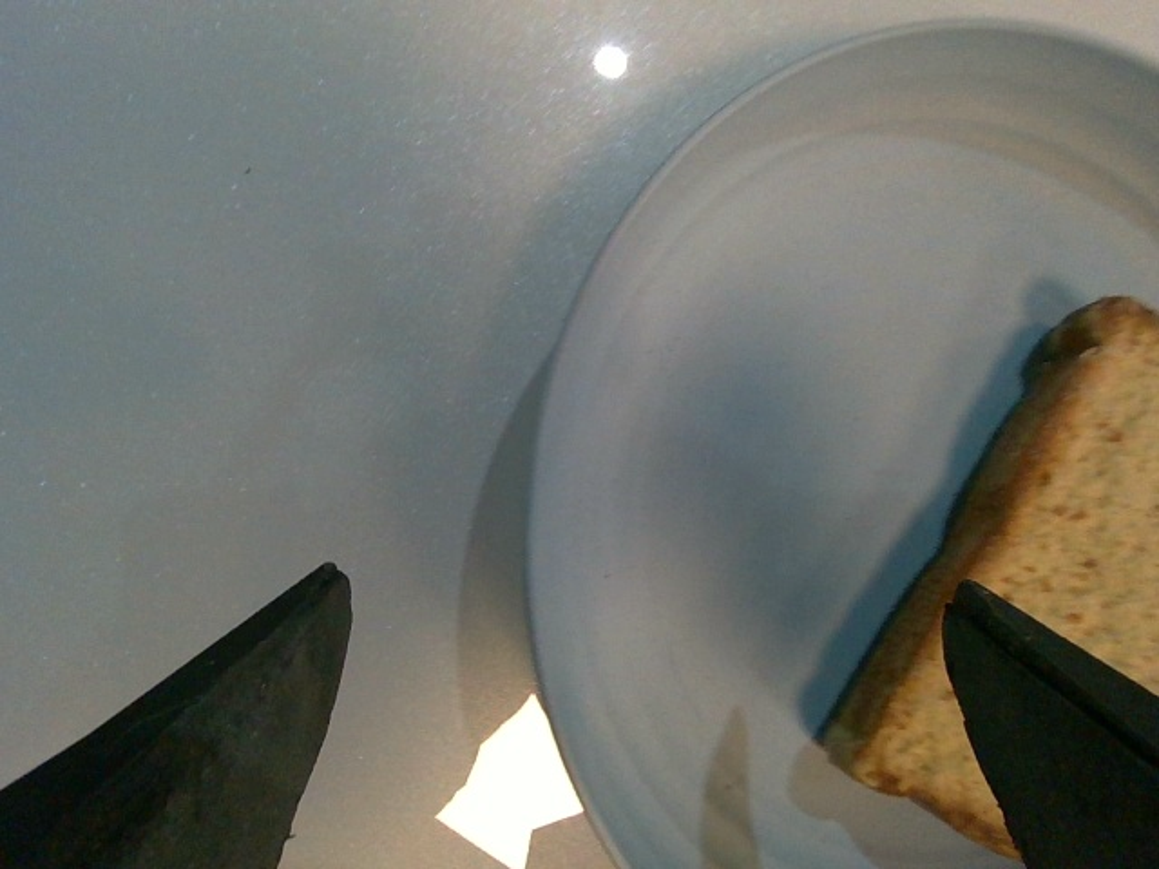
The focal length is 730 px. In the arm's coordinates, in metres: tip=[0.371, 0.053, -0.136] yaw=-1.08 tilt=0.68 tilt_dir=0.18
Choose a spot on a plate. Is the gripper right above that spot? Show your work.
Plate: at (806, 321)
Where the gripper would land: (572, 576)
Error right in the image ≈ 0.049 m
Error up in the image ≈ 0.053 m
Image right, in the arm's axes = (cos(yaw), sin(yaw)) = (cos(-1.08), sin(-1.08)) = (0.471, -0.882)
Image up, in the arm's axes = (-sin(yaw), cos(yaw)) = (0.882, 0.471)
Move = error right × image right + error up × image up = 0.049 × (0.471, -0.882) + 0.053 × (0.882, 0.471) = (0.070, -0.018) m
Goal = tip + move = (0.371, 0.053) + (0.070, -0.018) = (0.441, 0.035) m
Distance to move = √(0.070² + (-0.018)²) = 0.072 m
Lined up (within 0.02 m)? 0.072 ≥ 0.02, so no
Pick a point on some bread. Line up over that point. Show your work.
Bread: at (1053, 525)
Where the gripper would land: (572, 576)
Error right in the image ≈ 0.090 m
Error up in the image ≈ 0.011 m
Image right, in the arm's axes = (cos(yaw), sin(yaw)) = (cos(-1.08), sin(-1.08)) = (0.471, -0.882)
Image up, in the arm's axes = (-sin(yaw), cos(yaw)) = (0.882, 0.471)
Move = error right × image right + error up × image up = 0.090 × (0.471, -0.882) + 0.011 × (0.882, 0.471) = (0.052, -0.074) m
Goal = tip + move = (0.371, 0.053) + (0.052, -0.074) = (0.423, -0.021) m
Distance to move = √(0.052² + (-0.074)²) = 0.090 m
Lined up before moving (within 0.02 m)? 0.090 ≥ 0.02, so no
